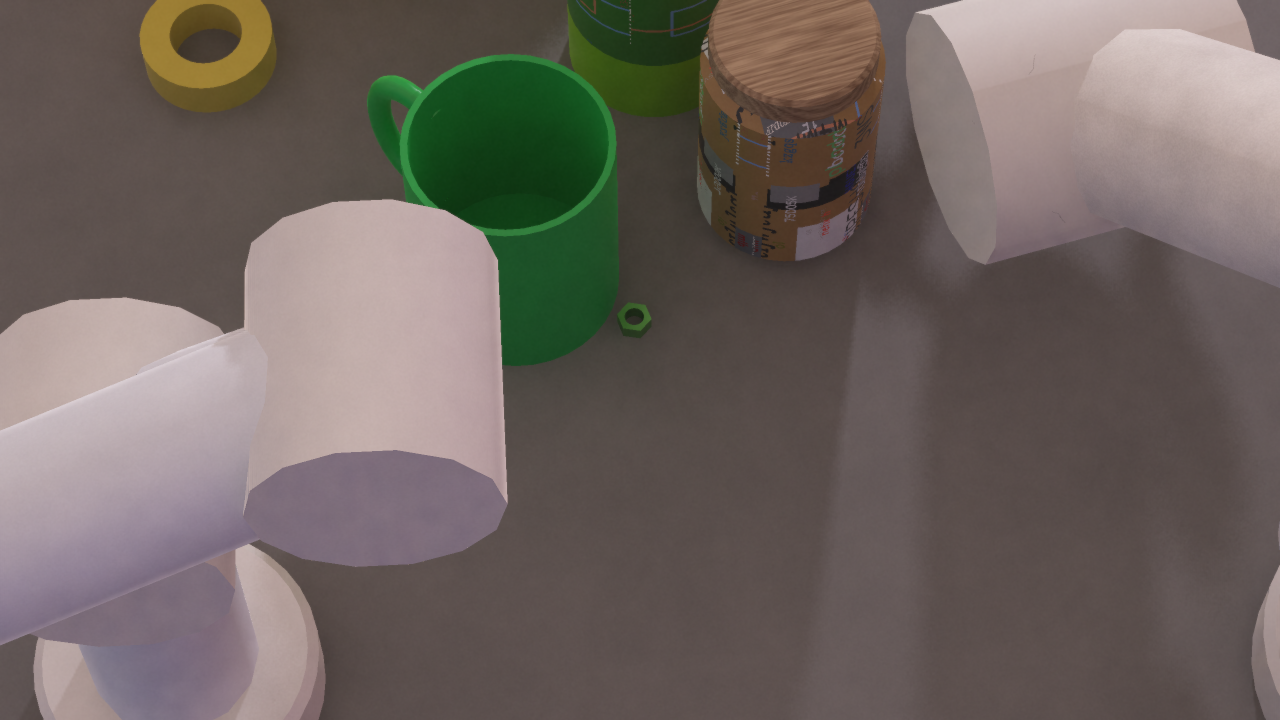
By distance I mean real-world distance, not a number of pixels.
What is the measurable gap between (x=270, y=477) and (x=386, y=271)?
7.6 centimetres

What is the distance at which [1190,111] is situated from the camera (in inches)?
42.00

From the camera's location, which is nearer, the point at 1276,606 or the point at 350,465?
the point at 350,465

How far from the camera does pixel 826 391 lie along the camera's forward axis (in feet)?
4.15

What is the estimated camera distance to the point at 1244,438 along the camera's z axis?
125.4 cm

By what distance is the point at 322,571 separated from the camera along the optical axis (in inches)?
48.28

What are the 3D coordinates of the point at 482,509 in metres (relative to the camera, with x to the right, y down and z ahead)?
(-0.051, 0.048, 0.972)

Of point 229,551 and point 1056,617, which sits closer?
point 229,551

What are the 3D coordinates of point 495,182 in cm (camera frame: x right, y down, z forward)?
(-6.2, -7.6, 129.9)

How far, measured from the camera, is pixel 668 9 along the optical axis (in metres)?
1.26

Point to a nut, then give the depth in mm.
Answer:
[631,312], 1280 mm

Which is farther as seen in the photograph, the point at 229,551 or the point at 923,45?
the point at 923,45

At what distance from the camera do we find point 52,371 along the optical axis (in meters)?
1.01

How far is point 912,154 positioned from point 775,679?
0.26m

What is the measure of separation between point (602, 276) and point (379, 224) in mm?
284

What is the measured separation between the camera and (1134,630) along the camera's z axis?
1.21 meters

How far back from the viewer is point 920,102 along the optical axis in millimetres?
1183

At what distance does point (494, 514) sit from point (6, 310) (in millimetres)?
389
